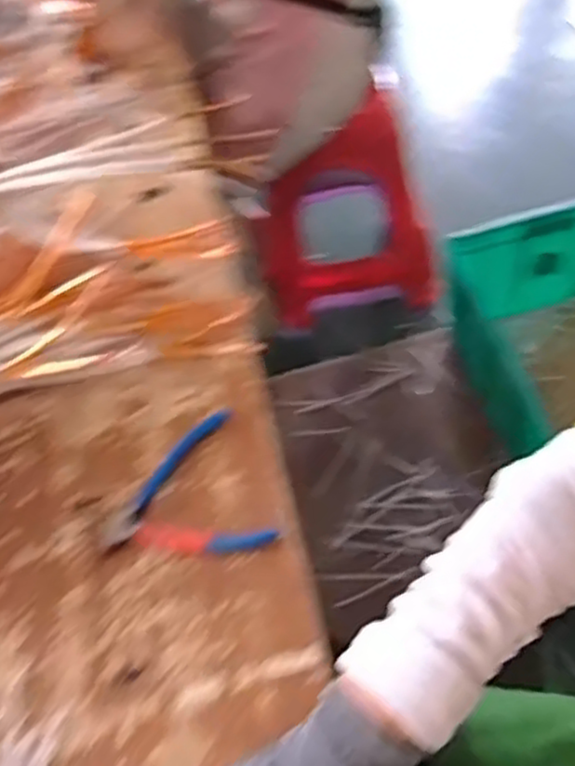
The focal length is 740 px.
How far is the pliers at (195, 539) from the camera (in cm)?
58.7
